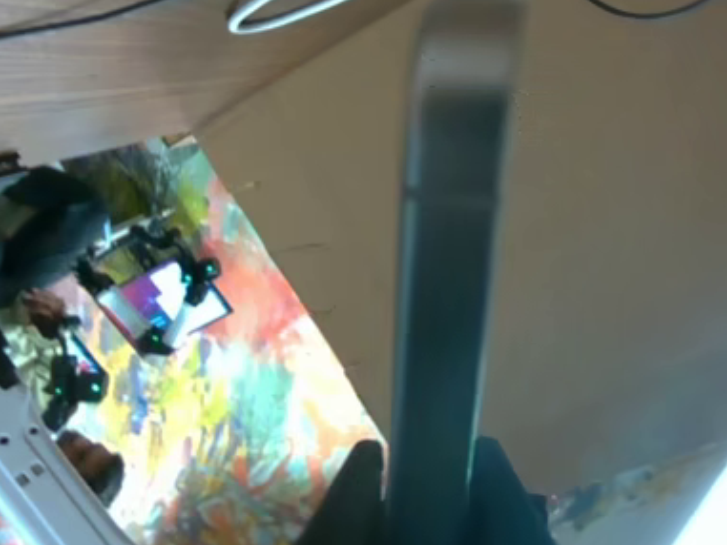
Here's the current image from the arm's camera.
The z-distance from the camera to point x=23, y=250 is 168 cm.
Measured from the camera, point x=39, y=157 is 61 cm away.
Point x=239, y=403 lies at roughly 291 cm from the camera.
